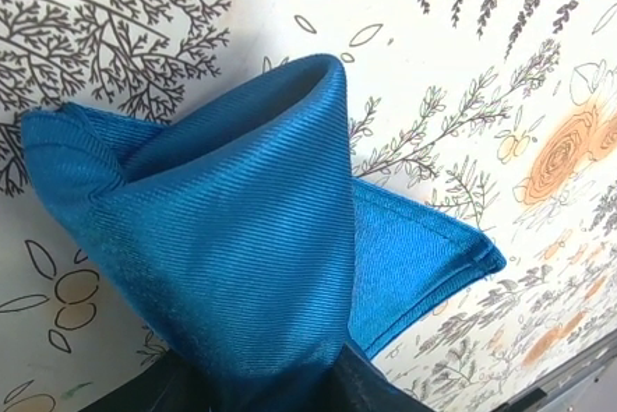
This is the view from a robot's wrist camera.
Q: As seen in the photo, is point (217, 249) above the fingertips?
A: Yes.
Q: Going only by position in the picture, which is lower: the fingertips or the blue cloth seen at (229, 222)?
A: In the picture, the fingertips appear lower than the blue cloth seen at (229, 222).
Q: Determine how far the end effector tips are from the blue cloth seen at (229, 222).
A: I estimate 62 millimeters.
